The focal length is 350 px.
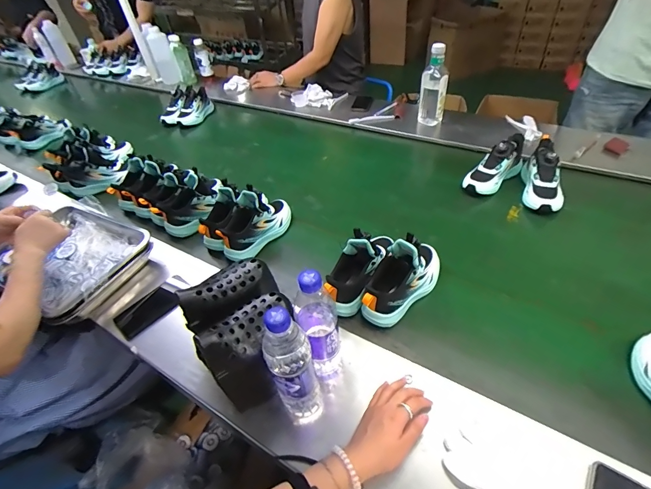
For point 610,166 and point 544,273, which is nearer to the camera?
point 544,273

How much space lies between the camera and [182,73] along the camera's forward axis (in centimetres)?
184.5

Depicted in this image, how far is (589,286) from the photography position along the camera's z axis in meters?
0.729

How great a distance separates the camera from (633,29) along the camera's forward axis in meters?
1.106

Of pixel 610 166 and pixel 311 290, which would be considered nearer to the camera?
pixel 311 290

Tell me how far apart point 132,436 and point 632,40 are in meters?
1.937

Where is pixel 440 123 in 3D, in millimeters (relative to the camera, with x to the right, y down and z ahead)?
(417, -438, 1255)

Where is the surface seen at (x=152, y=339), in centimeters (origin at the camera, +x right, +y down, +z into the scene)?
(-34.1, 18.6, 68.3)

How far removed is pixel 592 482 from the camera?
0.452 metres

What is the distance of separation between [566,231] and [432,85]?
66.6 cm

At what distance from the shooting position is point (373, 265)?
0.677 metres

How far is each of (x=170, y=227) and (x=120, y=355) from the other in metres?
0.327

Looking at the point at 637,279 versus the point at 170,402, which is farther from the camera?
the point at 170,402

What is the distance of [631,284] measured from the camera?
2.421 ft

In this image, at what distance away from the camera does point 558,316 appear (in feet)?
2.065

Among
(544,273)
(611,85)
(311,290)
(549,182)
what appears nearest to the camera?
(311,290)

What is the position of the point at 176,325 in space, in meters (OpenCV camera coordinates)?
(-0.300, 0.164, 0.699)

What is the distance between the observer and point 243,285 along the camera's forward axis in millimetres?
563

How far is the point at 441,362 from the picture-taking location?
617 millimetres

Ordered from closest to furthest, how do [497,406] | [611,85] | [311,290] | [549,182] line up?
[311,290] → [497,406] → [549,182] → [611,85]

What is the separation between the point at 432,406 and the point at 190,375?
1.345ft

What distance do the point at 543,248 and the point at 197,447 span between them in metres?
1.083

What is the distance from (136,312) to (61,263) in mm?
199
